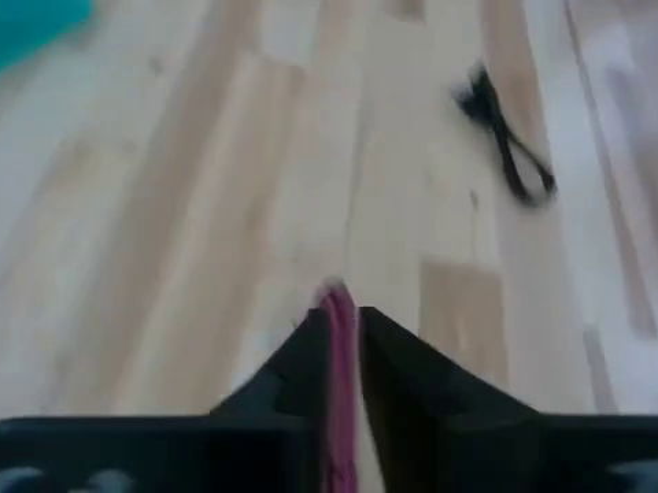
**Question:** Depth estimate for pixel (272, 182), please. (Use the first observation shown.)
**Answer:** Roughly 266 millimeters.

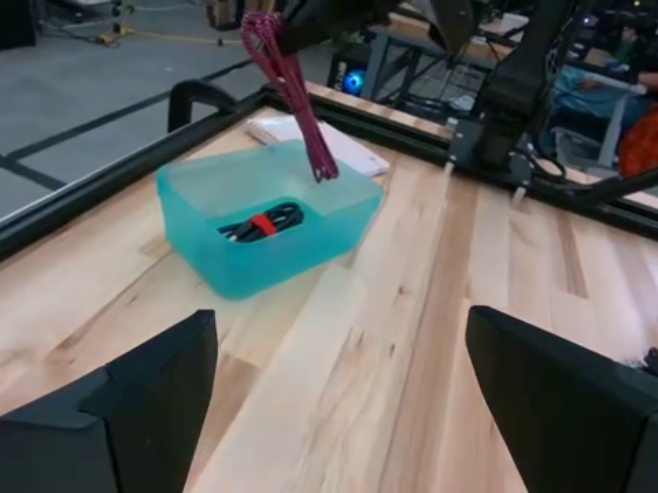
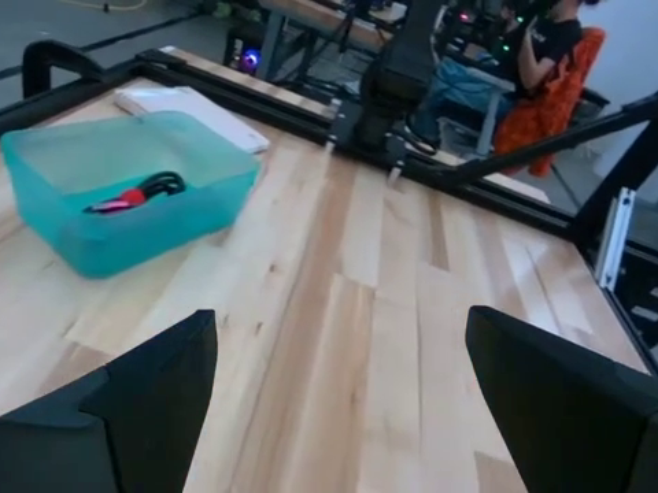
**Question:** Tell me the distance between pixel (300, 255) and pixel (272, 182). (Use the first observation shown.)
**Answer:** Straight line: 52 millimeters.

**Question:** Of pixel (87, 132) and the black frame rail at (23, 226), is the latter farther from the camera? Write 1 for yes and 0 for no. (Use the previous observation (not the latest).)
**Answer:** 0

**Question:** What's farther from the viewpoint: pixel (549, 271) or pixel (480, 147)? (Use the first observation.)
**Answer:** It would be pixel (480, 147).

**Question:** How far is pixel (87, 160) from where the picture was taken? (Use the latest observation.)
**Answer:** Roughly 390 millimeters from the viewpoint.

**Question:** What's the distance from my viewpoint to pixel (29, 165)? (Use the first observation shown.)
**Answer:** Approximately 246 millimeters.

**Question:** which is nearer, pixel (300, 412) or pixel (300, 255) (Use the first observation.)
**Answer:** Pixel (300, 412) is closer to the camera.

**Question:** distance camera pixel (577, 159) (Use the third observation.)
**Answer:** I'd estimate 4368 millimeters.

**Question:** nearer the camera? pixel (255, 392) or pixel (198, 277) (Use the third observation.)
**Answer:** Should be pixel (255, 392).

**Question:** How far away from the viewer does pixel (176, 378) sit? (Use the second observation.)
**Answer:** It's roughly 76 millimeters from the lens.

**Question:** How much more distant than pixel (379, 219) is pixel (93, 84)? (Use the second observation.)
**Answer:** 2102 millimeters more distance.

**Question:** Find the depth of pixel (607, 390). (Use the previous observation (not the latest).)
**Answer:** 67 millimeters, roughly.

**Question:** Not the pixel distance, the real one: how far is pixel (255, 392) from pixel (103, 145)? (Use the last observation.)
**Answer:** They're about 267 millimeters apart.

